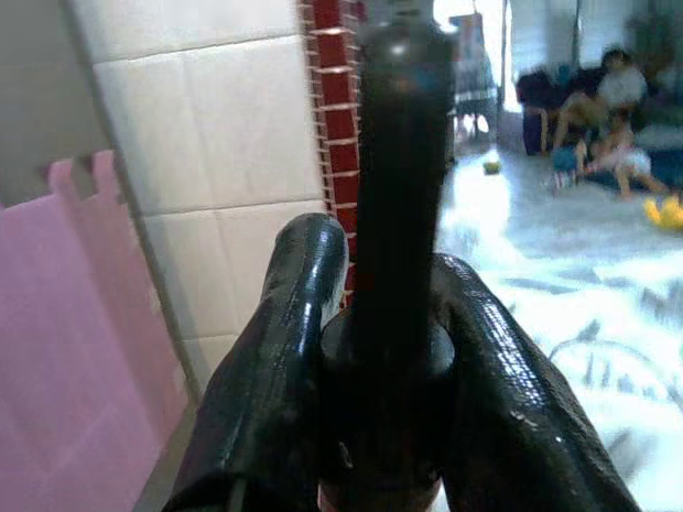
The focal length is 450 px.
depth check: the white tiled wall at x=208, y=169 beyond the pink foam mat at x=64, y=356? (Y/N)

Y.

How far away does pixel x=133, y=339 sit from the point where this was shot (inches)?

Around 24.5 in.

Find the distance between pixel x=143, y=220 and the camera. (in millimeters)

Around 749 mm.

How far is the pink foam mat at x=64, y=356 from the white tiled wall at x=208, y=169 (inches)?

Around 13.4 in.

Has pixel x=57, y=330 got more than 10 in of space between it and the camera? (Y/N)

Y.

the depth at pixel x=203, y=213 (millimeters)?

Around 733 mm.

